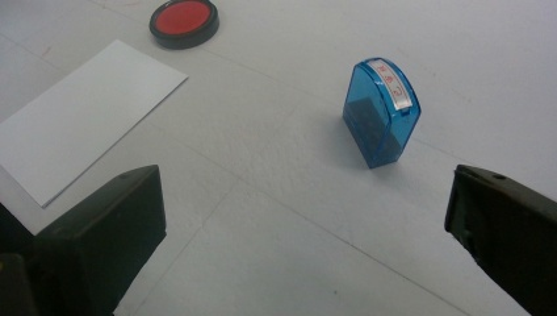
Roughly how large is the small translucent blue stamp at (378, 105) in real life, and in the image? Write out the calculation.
Physical span: about 6.0 cm
Opposite edges: (357, 65), (402, 149)
Span in pixels = sqrt((402 - 357)^2 + (149 - 65)^2) = 95 px
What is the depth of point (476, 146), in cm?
19.8
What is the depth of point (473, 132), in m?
0.205
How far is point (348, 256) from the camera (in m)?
0.169
